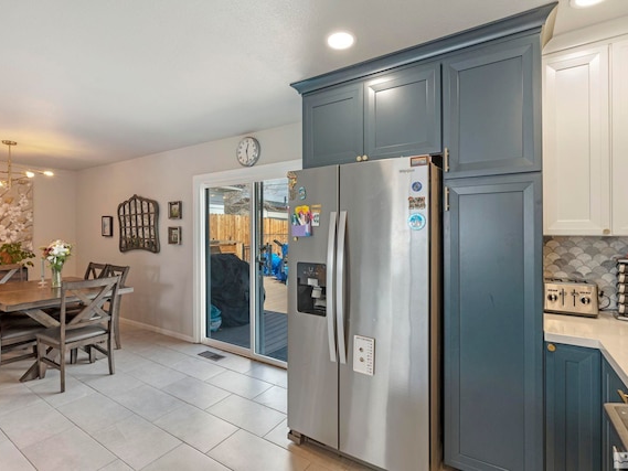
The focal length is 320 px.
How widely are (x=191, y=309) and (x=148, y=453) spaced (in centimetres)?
217

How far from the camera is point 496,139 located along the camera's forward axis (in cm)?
163

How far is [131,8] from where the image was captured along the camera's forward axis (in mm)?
1580

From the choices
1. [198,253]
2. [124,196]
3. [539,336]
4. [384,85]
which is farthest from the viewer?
[124,196]

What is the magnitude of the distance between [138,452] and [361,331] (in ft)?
5.37

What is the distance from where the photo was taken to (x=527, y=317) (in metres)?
1.55

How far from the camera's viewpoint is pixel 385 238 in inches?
70.3

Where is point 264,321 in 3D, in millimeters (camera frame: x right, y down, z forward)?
(-549, 966, 3624)

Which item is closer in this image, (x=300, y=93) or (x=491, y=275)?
(x=491, y=275)

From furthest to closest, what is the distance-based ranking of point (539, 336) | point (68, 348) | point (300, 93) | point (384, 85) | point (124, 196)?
point (124, 196), point (68, 348), point (300, 93), point (384, 85), point (539, 336)

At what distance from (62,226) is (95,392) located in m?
3.99

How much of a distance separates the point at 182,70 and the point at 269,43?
72 centimetres

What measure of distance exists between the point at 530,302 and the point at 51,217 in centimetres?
679

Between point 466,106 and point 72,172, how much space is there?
6.51 m

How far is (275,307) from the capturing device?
361 centimetres

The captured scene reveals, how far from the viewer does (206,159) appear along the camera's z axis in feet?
13.2

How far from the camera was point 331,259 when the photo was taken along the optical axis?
189 centimetres

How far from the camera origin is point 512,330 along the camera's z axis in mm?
1589

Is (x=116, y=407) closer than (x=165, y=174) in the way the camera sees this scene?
Yes

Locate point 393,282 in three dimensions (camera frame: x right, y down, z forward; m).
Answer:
(0.44, 0.26, 1.76)

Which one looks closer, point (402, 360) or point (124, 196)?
point (402, 360)

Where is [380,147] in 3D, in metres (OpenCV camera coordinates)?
(0.42, -0.55, 1.98)

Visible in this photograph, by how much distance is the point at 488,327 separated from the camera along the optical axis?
1.65 metres
